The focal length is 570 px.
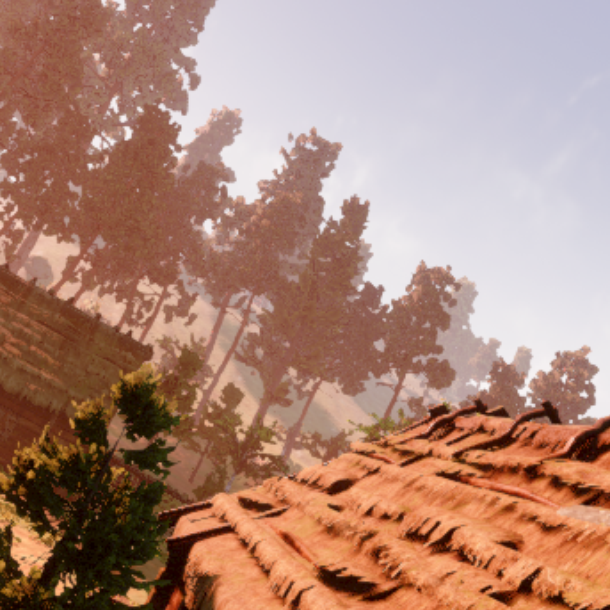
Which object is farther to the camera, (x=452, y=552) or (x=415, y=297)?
(x=415, y=297)

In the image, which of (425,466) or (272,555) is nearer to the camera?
(272,555)

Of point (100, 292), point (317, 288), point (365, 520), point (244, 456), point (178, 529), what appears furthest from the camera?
point (317, 288)

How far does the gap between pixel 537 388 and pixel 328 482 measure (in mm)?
68955

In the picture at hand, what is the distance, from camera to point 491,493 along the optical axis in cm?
792

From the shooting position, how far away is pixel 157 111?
55.6m

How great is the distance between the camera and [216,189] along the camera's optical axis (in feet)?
216

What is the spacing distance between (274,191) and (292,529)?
72.0m

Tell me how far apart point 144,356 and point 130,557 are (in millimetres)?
22875

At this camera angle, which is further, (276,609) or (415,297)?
(415,297)

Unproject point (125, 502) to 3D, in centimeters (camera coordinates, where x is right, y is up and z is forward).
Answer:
(-281, -300, 877)

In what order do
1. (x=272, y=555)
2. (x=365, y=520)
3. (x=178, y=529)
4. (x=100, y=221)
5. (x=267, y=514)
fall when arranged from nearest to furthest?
1. (x=272, y=555)
2. (x=365, y=520)
3. (x=267, y=514)
4. (x=178, y=529)
5. (x=100, y=221)

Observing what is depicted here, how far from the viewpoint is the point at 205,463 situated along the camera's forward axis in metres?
55.6

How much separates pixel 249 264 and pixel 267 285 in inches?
138

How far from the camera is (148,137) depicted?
5389cm

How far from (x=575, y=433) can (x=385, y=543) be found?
3.82 metres

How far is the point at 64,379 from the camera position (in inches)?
1018

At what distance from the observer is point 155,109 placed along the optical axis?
5459cm

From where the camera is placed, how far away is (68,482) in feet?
26.9

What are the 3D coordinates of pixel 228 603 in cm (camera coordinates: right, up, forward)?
(-96, -347, 703)

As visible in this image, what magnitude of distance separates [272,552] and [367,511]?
71.8 inches

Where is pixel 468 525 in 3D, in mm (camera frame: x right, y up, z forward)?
(1765, -2443, 7126)

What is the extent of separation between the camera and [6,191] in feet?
157
